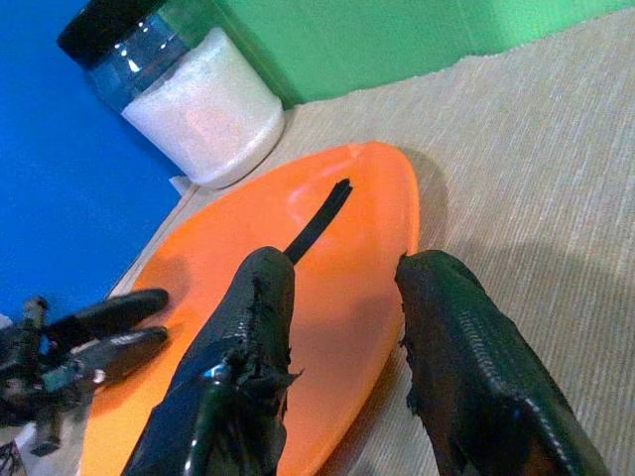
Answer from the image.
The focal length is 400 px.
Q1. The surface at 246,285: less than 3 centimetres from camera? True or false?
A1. false

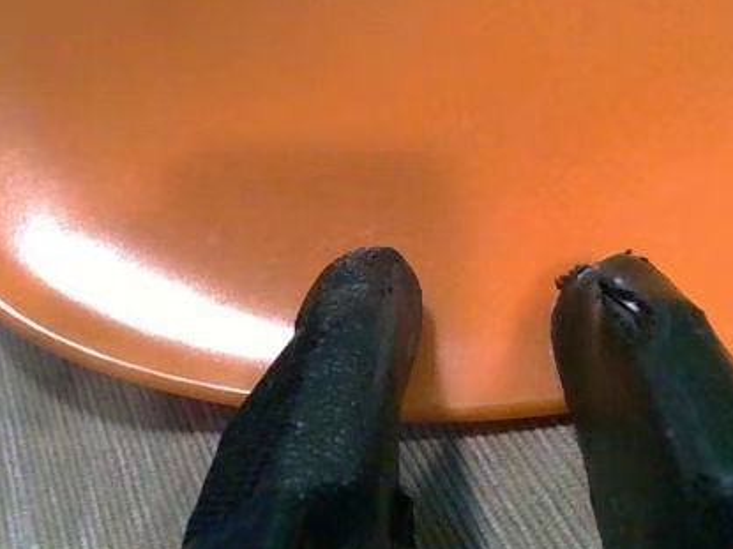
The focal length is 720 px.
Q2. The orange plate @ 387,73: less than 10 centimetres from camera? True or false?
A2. false

